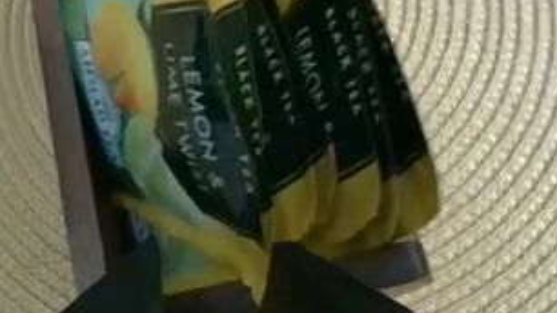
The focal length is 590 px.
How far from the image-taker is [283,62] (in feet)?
0.417

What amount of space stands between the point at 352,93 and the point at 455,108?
0.095m

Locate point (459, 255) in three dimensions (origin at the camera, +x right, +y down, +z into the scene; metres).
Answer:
(0.053, 0.030, 0.190)

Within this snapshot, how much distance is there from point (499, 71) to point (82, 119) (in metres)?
0.140

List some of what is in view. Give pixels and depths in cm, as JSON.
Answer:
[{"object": "green-yellow sachet", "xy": [159, 86], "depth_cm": 12.8}]

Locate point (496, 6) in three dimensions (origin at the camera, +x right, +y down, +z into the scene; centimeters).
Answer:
(7.2, -5.1, 21.9)

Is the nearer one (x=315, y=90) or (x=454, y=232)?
(x=315, y=90)

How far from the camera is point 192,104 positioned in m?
0.127

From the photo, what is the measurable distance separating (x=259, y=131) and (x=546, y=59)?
12.9 cm

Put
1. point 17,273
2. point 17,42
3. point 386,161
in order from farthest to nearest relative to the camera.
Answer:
point 17,42
point 17,273
point 386,161

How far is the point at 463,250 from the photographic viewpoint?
0.624 feet

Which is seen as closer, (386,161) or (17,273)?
(386,161)

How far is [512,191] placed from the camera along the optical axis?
19.7 cm

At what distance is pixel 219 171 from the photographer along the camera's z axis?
0.125m

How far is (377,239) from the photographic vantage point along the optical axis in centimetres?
12.0

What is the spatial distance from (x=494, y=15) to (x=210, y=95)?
130mm

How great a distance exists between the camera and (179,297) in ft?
0.410

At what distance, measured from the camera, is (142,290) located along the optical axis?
0.268 feet
